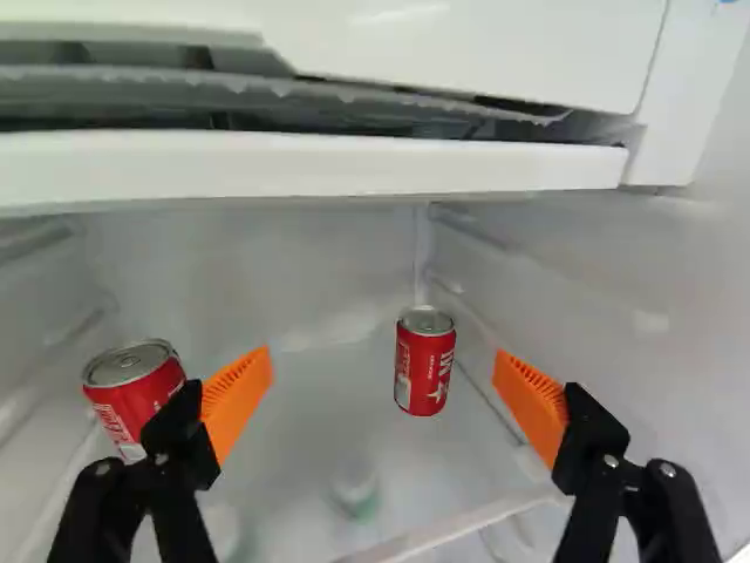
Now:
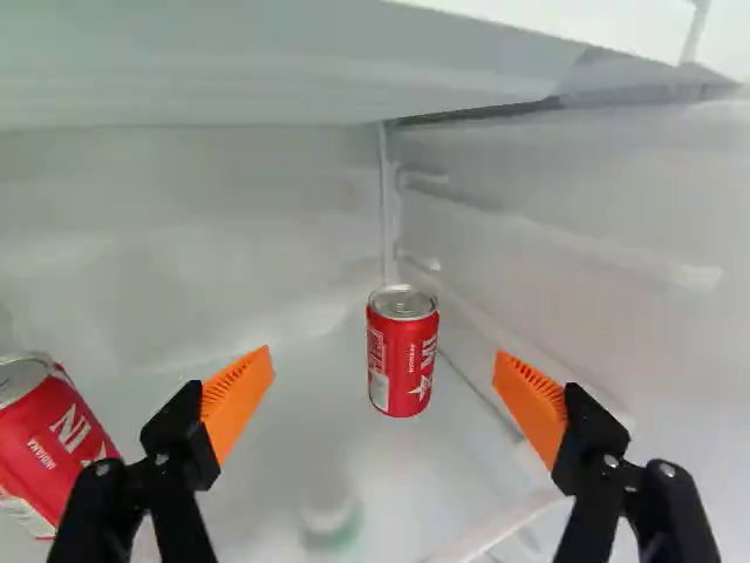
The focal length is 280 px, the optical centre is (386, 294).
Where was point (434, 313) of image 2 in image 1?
[452, 331]
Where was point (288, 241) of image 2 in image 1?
[334, 260]
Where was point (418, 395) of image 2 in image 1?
[435, 399]
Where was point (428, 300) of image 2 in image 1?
[448, 320]
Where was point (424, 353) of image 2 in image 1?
[442, 364]
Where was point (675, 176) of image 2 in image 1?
[638, 243]
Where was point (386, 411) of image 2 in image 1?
[407, 409]
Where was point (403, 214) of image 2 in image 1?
[433, 241]
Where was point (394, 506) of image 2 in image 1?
[409, 487]
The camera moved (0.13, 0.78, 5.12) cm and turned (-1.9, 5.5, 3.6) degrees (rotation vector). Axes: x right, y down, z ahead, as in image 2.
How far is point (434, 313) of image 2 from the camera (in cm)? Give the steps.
In image 1: (452, 331)
Lens distortion: small
Corrected for the turn = (452, 331) rotated by (1.9, -5.5, -3.6) degrees = (426, 318)
Parallax in x = 426 - 434 = -8 px, too small to triangulate
Depth by eye ≈ 20.8 cm
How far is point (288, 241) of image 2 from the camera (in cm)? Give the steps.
In image 1: (334, 260)
Lens distortion: small
Corrected for the turn = (334, 260) rotated by (1.9, -5.5, -3.6) degrees = (303, 254)
Parallax in x = 303 - 288 = 15 px
Pixels from centre = 303 - 386 = -83 px
Depth = (focal length × move right - pixels from centre × move ahead) / parallax = (280 × 0.13 - (-83) × 5.12) / 15 = (36.4 - (-424.96)) / 15 = 461.36 / 15 = 30.8 cm
